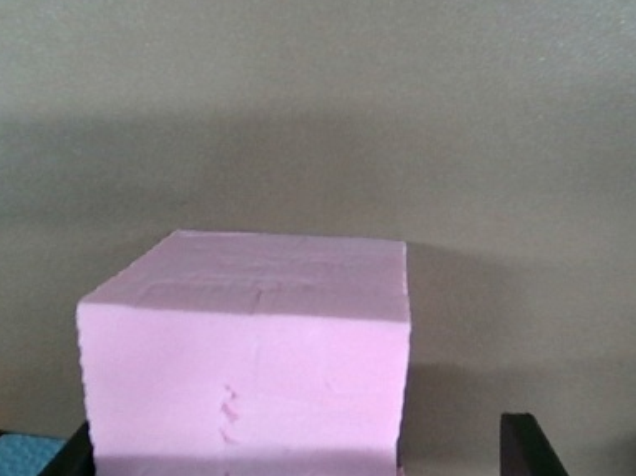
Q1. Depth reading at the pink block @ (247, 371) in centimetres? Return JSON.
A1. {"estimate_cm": 12.1}

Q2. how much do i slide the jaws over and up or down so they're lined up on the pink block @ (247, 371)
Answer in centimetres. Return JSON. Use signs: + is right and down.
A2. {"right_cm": -1.0, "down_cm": -3.1}

